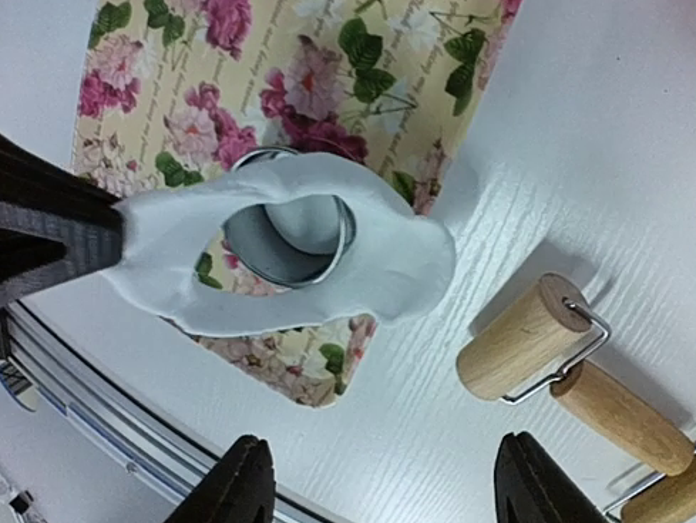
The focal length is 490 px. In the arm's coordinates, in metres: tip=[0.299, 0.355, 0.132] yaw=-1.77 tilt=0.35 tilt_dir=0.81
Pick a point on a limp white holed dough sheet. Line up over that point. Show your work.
Limp white holed dough sheet: at (399, 268)
Going straight down, the gripper lands at: (480, 244)
Gap right in the picture ~ -0.025 m
Gap up in the picture ~ 0.004 m
Picture right, in the arm's axes = (cos(yaw), sin(yaw)) = (cos(-1.77), sin(-1.77)) = (-0.198, -0.980)
Picture up, in the arm's axes = (-sin(yaw), cos(yaw)) = (0.980, -0.198)
Move = gap right * picture right + gap up * picture up = -0.025 * (-0.198, -0.980) + 0.004 * (0.980, -0.198) = (0.009, 0.024) m
Goal = tip + move = (0.299, 0.355) + (0.009, 0.024) = (0.308, 0.379) m
Distance to move = sqrt(0.009**2 + 0.024**2) = 0.026 m
Lined up already (within 0.02 m)? 0.026 >= 0.02, so no
